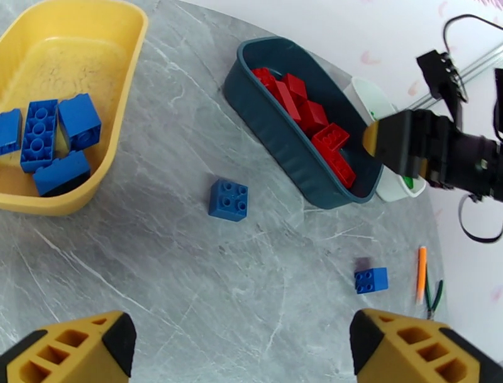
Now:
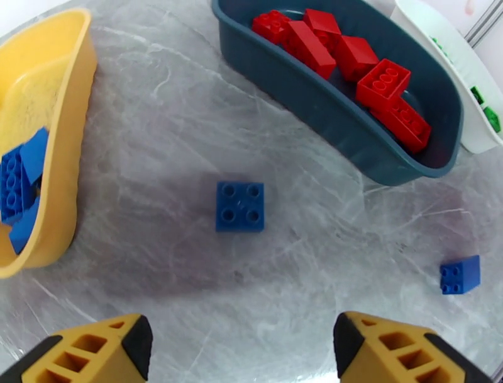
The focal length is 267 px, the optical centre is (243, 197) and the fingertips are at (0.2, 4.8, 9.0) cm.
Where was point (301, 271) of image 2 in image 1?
[262, 254]
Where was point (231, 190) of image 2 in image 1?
[229, 185]
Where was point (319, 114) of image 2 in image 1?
[286, 150]
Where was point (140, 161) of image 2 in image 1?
[157, 151]
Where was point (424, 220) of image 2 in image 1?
[343, 238]
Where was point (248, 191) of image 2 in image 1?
[240, 189]
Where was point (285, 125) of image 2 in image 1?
[258, 154]
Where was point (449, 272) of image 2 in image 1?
[363, 276]
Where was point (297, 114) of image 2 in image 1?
[268, 148]
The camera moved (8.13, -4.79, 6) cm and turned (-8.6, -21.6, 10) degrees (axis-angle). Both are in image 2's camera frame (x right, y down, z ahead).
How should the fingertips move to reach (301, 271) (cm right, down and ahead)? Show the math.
Same point in image 1: (262, 254)
Lens distortion: small
With the camera's turn undone = (262, 254) rotated by (8.6, 21.6, -10) degrees = (377, 203)
Shift in x = 377 - 301 = 76 px
Pixels from centre = 377 - 243 = 134 px
Depth = (focal length * move right - pixels from centre * move ahead) / shift = (267 * 8.13 - 134 * 6) / 76 = (2170.71 - 804) / 76 = 1366.71 / 76 = 18.0 cm
Right of the camera ~ 4.1 cm
Down from the camera ~ 5.2 cm
From the fingertips = (right, down, depth) - fingertips = (4.1, 5.2, 18.0) - (0.2, 4.8, 9.0) = (3.9, 0.4, 9.0) cm
Would the fingertips close on that exact spot? no
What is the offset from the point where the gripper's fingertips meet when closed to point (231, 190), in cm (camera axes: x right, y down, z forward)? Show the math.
Same point in image 1: (229, 185)
Lens distortion: small
With the camera's turn undone = (229, 185) rotated by (8.6, 21.6, -10) degrees = (327, 136)
Shift in x = 327 - 231 = 96 px
Pixels from centre = 327 - 243 = 84 px
Depth = (focal length * move right - pixels from centre * move ahead) / shift = (267 * 8.13 - 84 * 6) / 96 = (2170.71 - 504) / 96 = 1666.71 / 96 = 17.4 cm
Right of the camera = (x - centre x) * depth / focal length = (231 - 243) * 17.4 / 267 = -0.8 cm
Down from the camera = (y - centre y) * depth / focal length = (190 - 197) * 17.4 / 267 = -0.5 cm
From the fingertips = (right, down, depth) - fingertips = (-0.8, -0.5, 17.4) - (0.2, 4.8, 9.0) = (-1.0, -5.3, 8.4) cm
Would the fingertips close on that exact spot? no
